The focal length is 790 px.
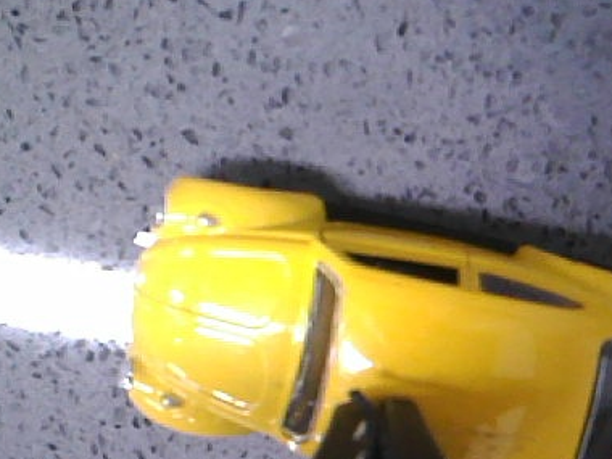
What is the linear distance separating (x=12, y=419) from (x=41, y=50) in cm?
7.8

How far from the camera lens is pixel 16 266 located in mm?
173

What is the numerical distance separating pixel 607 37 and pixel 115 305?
0.116m

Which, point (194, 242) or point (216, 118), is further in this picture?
point (216, 118)

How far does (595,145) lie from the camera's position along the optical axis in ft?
0.518

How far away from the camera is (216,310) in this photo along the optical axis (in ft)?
0.441

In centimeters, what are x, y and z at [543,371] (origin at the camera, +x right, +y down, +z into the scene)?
(3.9, 2.3, 12.5)

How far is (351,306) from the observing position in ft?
0.416

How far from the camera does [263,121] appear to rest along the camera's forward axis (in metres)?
0.165

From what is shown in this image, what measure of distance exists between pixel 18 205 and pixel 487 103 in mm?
99

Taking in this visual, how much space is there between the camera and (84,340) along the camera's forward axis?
0.566 feet

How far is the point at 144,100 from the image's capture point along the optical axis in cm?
16.7

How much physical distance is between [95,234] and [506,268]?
86 mm

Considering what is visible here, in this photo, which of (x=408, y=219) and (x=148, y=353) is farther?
(x=408, y=219)

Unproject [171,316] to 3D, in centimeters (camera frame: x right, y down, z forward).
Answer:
(-2.3, 1.5, 13.7)

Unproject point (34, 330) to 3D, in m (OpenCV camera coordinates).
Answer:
(-0.057, 0.021, 0.173)

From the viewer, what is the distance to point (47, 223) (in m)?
0.171

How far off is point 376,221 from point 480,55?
0.131ft

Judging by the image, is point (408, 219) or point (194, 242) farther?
point (408, 219)

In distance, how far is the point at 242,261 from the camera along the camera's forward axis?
13.4 cm

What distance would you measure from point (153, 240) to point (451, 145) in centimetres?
6.3
